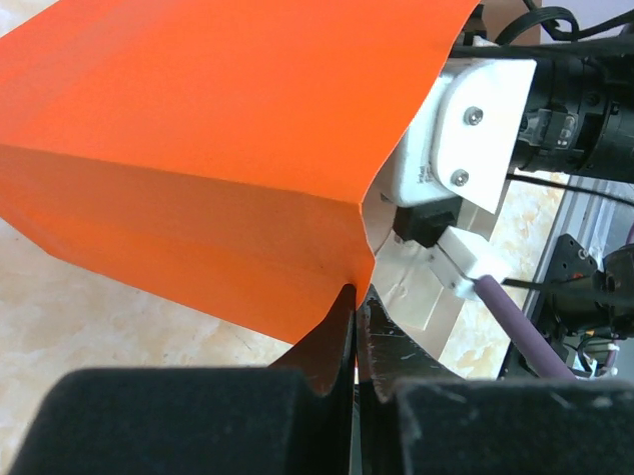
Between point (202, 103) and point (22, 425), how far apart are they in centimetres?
25.0

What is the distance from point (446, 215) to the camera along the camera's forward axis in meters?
0.14

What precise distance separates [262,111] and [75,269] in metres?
0.24

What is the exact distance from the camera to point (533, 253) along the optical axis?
1.671 ft

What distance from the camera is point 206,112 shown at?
0.14m

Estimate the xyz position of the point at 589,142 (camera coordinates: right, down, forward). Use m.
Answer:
(0.123, -0.043, 0.183)

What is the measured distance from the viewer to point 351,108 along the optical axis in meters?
0.12

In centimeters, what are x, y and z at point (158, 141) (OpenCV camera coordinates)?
(-4.8, -2.9, 13.7)

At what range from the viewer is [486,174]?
135 millimetres

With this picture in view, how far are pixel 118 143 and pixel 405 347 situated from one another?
10.9 cm

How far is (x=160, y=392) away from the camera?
0.111ft

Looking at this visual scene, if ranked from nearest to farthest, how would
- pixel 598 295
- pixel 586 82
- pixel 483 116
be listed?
pixel 483 116 < pixel 586 82 < pixel 598 295

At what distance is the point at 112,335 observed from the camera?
0.31 meters

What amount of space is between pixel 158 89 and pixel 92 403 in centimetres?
13.7

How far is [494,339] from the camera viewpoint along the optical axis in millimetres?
446

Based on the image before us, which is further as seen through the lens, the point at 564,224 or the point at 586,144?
the point at 564,224

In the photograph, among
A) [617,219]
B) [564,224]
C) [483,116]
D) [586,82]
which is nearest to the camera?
[483,116]

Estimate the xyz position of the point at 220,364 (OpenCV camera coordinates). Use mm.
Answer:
(-71, 95, 330)

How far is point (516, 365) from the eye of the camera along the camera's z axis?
0.45 m

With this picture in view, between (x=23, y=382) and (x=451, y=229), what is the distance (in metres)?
0.28

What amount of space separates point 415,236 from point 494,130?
0.04m

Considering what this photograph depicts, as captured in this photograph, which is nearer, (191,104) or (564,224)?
(191,104)

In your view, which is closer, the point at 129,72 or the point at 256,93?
the point at 256,93
